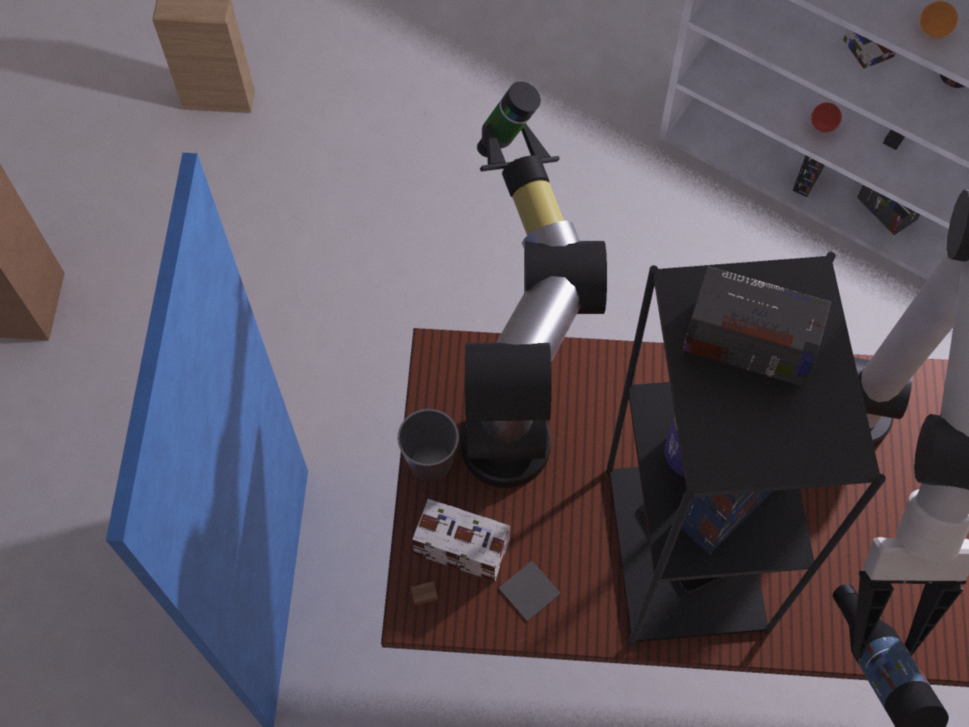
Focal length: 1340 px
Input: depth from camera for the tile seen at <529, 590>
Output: 6.5ft
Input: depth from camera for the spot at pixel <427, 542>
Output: 6.3ft
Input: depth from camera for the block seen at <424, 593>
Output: 6.4ft
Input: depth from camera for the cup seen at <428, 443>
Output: 6.8ft
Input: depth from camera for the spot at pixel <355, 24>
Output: 10.9ft
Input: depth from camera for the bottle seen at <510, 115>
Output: 6.3ft
